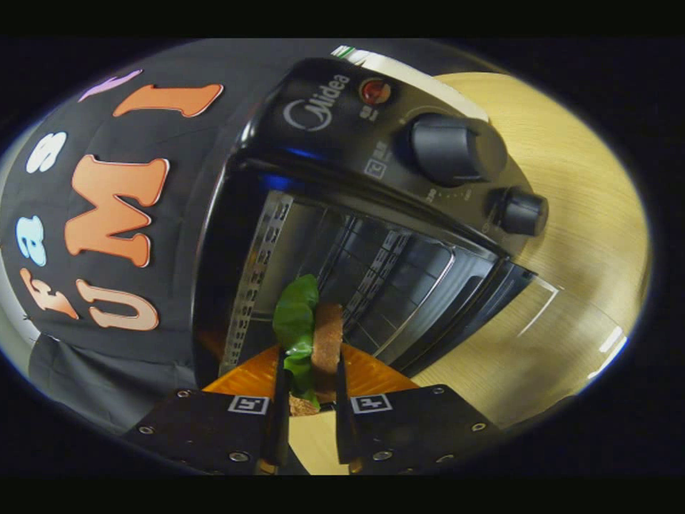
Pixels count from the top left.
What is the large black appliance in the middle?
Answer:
A toaster oven
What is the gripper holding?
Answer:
A sandwich with green lettuce
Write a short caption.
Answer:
A robot gripper holds a small sandwich in front of an open Midea toaster oven.
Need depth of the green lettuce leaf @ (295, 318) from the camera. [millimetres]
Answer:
The depth is 123 mm.
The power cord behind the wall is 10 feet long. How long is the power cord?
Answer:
10 feet
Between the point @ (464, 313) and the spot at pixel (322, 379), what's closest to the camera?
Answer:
That would be the spot at pixel (322, 379).
